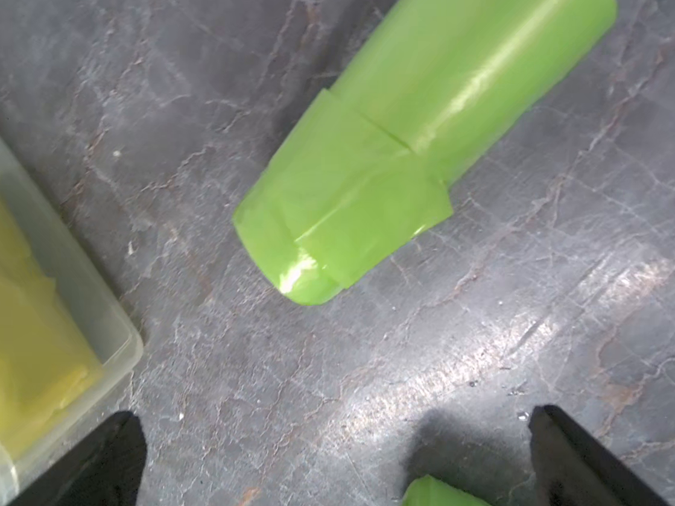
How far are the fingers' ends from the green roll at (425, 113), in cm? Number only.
8.5
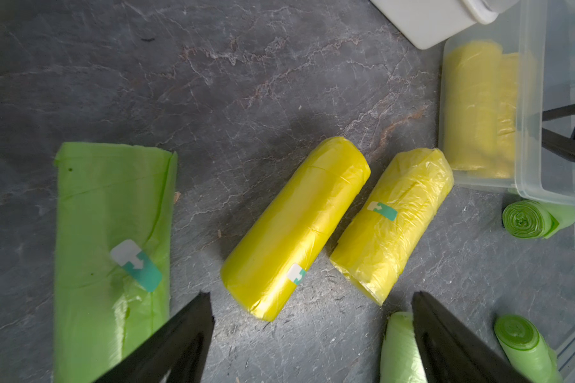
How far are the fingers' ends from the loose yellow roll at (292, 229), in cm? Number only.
5.7
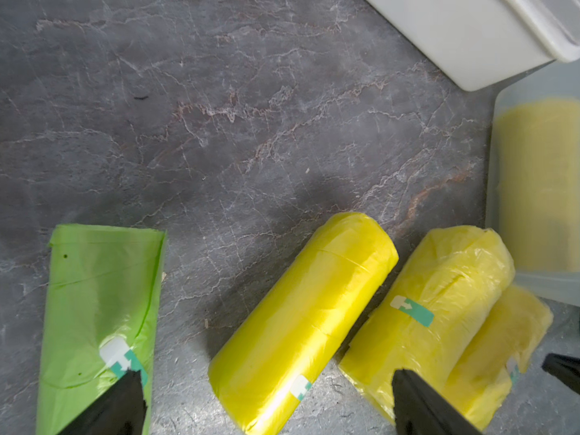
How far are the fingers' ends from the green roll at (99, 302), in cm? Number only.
7.9
